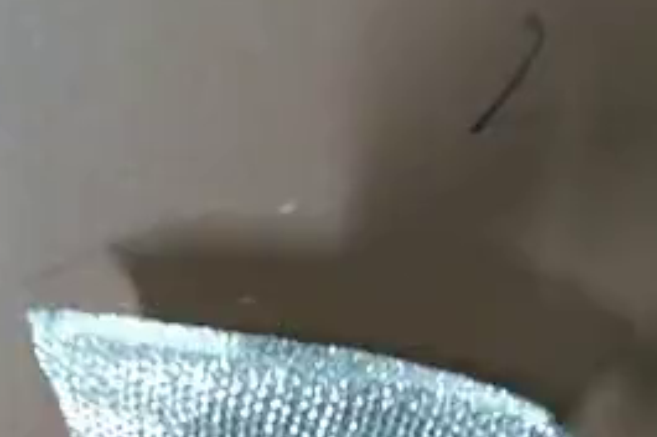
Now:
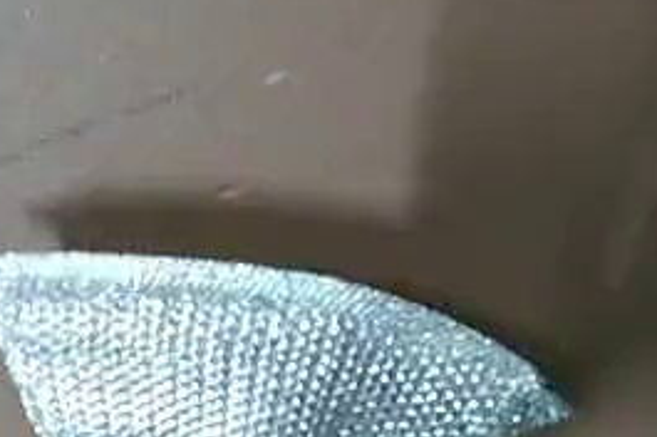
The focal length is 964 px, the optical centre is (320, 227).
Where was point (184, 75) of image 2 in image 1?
[213, 202]
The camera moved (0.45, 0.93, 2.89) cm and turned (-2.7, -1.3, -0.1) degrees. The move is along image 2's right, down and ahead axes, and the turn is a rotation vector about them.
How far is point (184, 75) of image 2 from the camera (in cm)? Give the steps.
Same point in image 1: (213, 202)
Lens distortion: small
With the camera's turn undone = (213, 202) rotated by (2.7, 1.3, 0.1) degrees = (235, 156)
Parallax in y = 156 - 75 = 81 px
Pixels from centre = 156 - 227 = -71 px
Depth = (focal length * move down - pixels from centre * move ahead) / parallax = (964 * 0.93 - (-71) * 2.89) / 81 = (896.52 - (-205.19)) / 81 = 1101.71 / 81 = 13.6 cm
